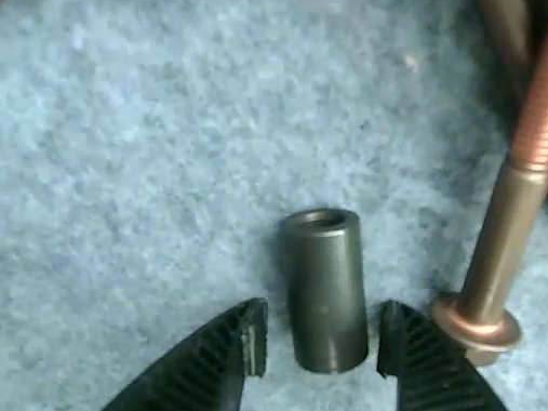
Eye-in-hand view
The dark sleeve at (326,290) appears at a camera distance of 104 mm.
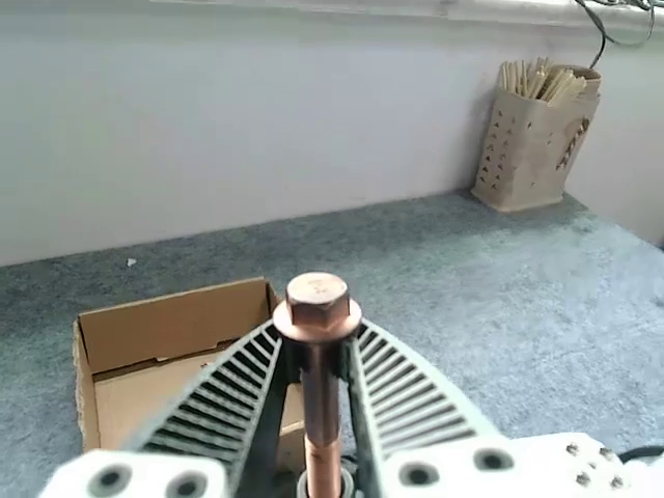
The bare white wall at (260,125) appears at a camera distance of 512 mm.
